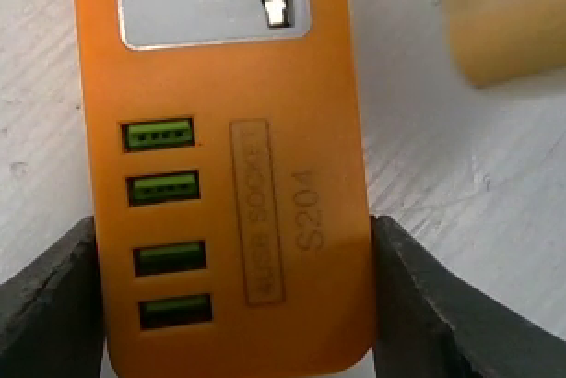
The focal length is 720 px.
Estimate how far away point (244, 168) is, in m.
0.13
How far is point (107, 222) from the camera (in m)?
0.12
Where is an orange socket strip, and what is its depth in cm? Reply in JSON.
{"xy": [275, 301], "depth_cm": 12.8}
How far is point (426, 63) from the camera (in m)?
0.17
